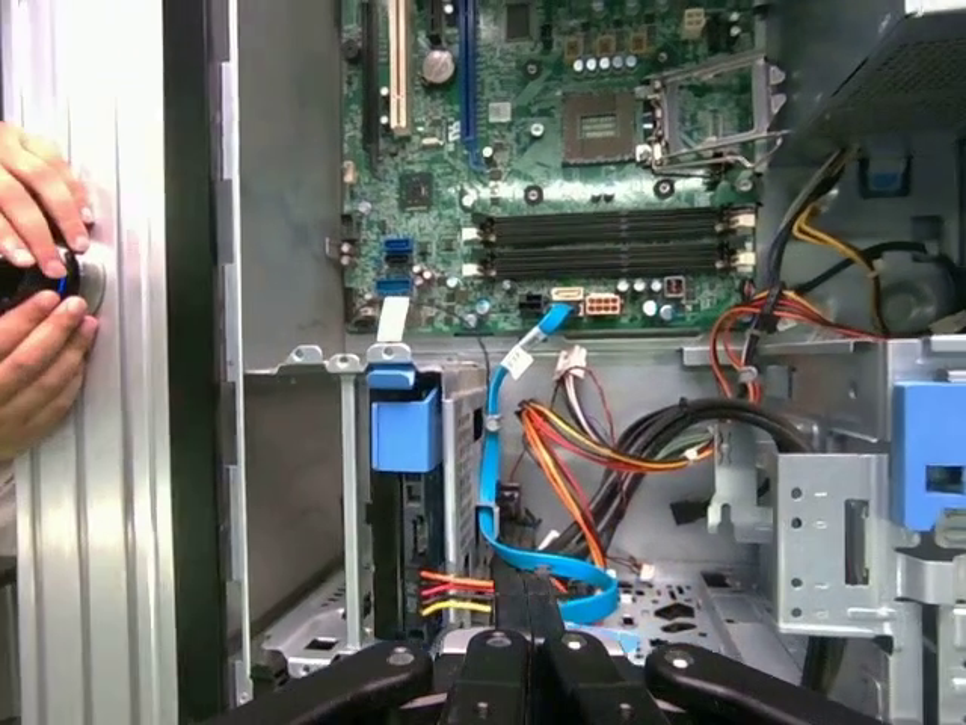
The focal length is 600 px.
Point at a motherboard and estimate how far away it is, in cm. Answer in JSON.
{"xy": [548, 151], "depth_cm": 35.9}
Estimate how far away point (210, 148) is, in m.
0.223
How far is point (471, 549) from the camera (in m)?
0.277
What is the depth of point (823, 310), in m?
0.342
